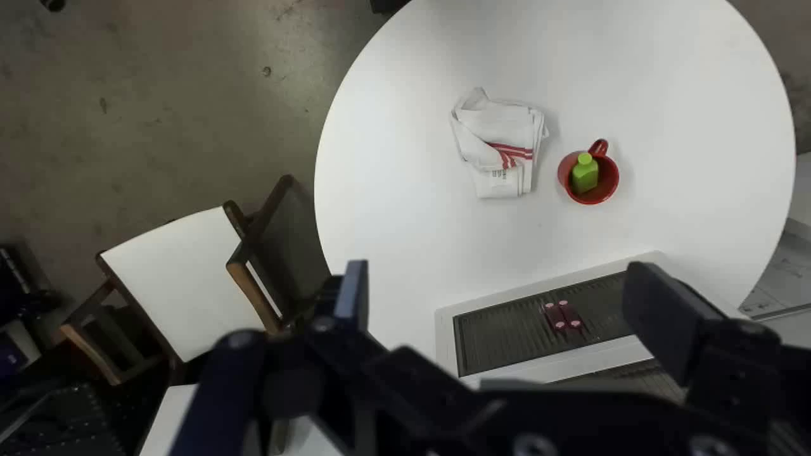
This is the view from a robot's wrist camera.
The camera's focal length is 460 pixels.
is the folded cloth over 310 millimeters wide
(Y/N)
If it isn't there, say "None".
N
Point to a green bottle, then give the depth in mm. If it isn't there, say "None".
(584, 178), 877 millimeters
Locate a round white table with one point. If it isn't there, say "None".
(405, 159)
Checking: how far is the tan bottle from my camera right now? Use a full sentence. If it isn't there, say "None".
None
